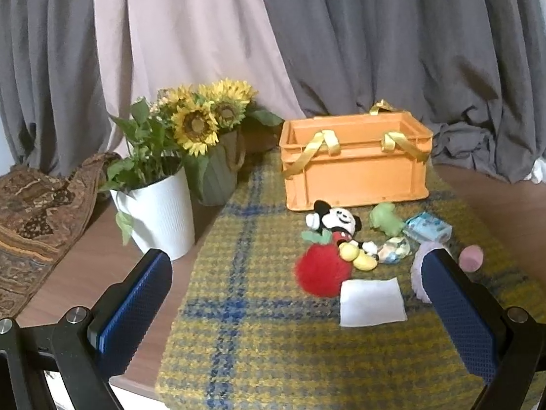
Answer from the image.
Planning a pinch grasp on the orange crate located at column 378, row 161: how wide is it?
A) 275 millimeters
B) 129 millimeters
A)
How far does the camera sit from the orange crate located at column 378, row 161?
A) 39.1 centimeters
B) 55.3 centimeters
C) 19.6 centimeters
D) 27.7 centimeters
B)
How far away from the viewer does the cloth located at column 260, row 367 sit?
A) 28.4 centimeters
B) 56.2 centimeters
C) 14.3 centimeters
A)
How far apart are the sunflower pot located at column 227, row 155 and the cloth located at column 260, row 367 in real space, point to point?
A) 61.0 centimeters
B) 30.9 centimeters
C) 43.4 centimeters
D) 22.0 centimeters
C)
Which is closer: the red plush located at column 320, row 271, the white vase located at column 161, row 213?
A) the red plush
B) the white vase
A)
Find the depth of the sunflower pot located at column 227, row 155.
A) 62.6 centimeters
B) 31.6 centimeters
A)
